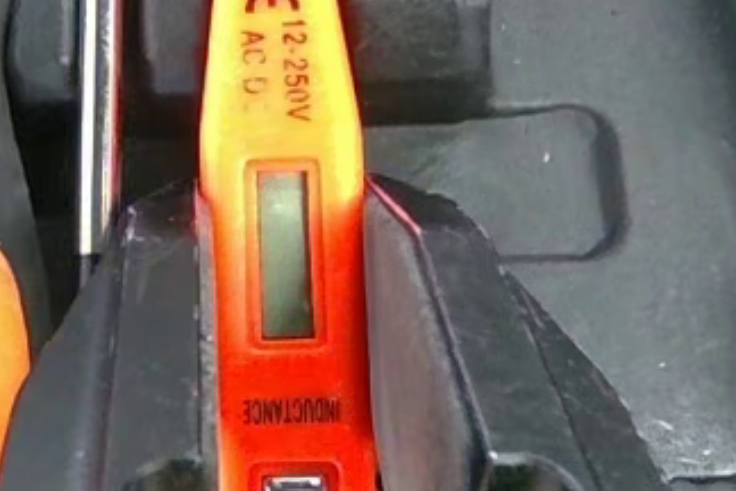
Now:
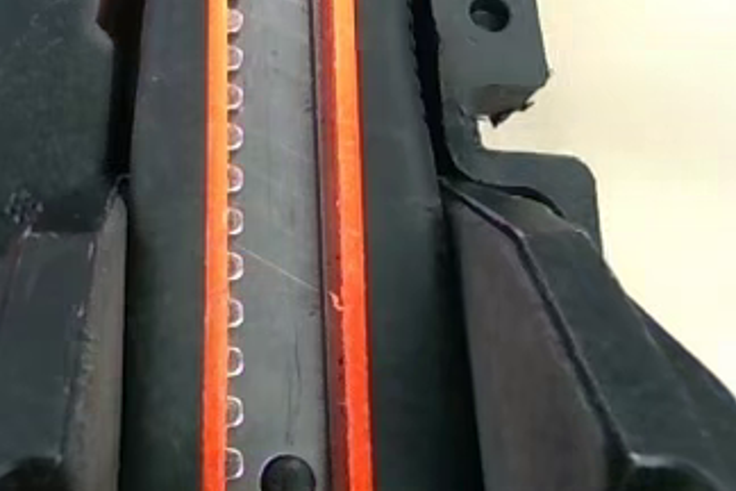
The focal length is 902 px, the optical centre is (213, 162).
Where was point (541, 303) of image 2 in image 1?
on the gripper
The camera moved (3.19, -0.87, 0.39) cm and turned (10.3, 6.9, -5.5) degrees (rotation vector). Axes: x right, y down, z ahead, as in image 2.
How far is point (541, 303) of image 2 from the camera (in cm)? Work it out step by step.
In image 1: it moves with the camera, so can't triangulate
Depth by eye ≈ 7.0 cm
